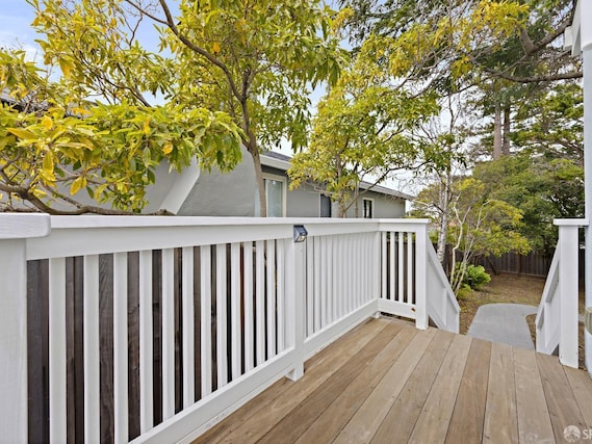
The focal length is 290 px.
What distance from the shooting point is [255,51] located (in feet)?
7.27

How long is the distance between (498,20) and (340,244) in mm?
3144

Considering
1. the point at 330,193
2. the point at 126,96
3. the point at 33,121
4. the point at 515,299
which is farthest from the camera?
the point at 515,299

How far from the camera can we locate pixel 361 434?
148 cm

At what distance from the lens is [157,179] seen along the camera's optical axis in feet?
11.0

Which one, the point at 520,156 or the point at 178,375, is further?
the point at 520,156

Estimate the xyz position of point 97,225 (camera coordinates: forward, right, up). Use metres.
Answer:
(1.05, -0.71, -0.01)

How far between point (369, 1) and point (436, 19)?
157cm

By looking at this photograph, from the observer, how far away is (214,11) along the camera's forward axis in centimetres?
180

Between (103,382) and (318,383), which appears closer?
(103,382)

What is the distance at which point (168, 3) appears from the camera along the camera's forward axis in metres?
2.21

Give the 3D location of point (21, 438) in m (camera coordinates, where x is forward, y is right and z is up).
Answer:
(0.78, -0.73, -0.58)

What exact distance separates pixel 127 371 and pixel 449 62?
501 centimetres

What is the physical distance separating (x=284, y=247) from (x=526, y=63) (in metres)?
5.57

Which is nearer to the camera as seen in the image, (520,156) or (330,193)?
(330,193)

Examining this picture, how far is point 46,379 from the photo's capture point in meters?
1.21

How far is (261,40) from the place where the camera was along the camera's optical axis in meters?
1.93

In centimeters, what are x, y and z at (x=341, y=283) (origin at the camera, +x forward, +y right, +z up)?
(258, 41, -55)

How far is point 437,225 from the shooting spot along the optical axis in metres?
7.14

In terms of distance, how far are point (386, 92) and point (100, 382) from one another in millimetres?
3780

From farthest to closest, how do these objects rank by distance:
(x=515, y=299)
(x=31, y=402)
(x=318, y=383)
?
(x=515, y=299), (x=318, y=383), (x=31, y=402)

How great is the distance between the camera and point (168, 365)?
1.33 meters

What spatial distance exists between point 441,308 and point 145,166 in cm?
355
